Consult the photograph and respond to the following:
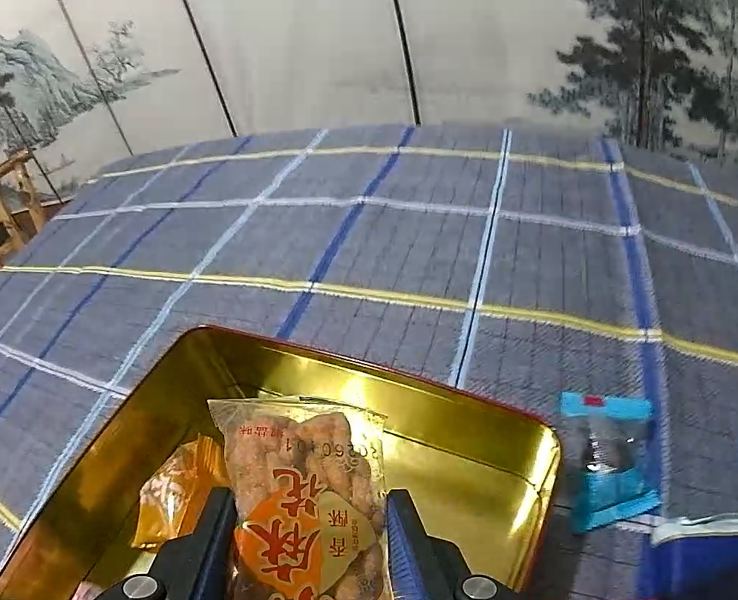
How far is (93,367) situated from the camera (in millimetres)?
271

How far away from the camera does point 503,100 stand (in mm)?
876

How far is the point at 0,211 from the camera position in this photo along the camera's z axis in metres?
0.982

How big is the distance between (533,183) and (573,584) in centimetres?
30.7

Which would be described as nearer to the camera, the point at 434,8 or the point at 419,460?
the point at 419,460

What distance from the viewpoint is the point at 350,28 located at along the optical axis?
2.852 feet

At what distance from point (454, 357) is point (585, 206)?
190 millimetres

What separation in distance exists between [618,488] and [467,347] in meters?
0.109

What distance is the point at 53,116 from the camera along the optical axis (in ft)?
4.142

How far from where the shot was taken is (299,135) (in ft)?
1.697

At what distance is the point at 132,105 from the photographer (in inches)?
46.24

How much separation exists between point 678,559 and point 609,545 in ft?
0.105

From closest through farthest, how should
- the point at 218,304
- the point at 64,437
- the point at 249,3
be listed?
the point at 64,437, the point at 218,304, the point at 249,3

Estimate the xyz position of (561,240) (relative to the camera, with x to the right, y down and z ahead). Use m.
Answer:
(0.133, -0.045, 0.297)

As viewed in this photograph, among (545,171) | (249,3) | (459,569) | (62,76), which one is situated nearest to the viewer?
(459,569)

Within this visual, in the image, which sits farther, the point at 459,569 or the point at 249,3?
the point at 249,3

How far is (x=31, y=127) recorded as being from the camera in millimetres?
1302

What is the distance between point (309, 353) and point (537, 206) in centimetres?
23.3

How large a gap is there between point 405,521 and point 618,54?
953 mm

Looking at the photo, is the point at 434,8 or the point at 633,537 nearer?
the point at 633,537

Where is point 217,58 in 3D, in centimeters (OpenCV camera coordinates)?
(-34.8, -62.5, 99.2)

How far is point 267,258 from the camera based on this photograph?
32.7 centimetres

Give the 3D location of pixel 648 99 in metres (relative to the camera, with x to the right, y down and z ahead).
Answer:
(0.571, -0.428, 0.737)
